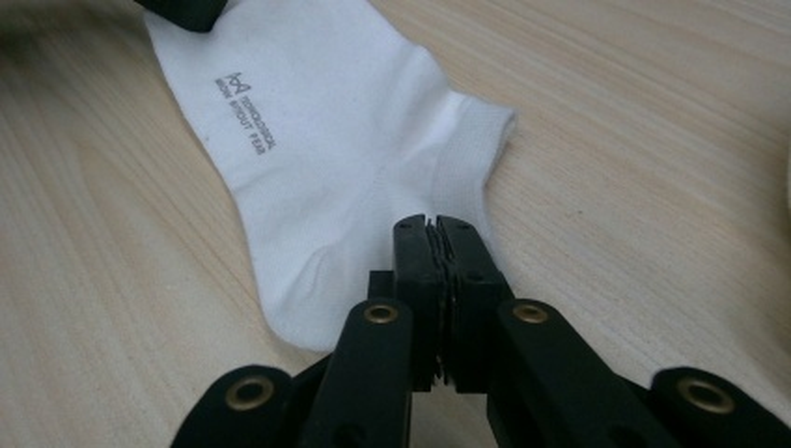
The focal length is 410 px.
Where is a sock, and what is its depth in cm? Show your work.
Location: (349, 146)
Opposite edges: (227, 186), (456, 91)
Span in pixels = sqrt((456 - 227)^2 + (186 - 91)^2) = 248 px
Real span: about 7.7 cm
Distance = focal length * real span / span in pixels = 410 * 7.7 / 248 = 12.7 cm
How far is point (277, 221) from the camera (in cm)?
10.7
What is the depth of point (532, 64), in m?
0.15
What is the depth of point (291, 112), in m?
0.13
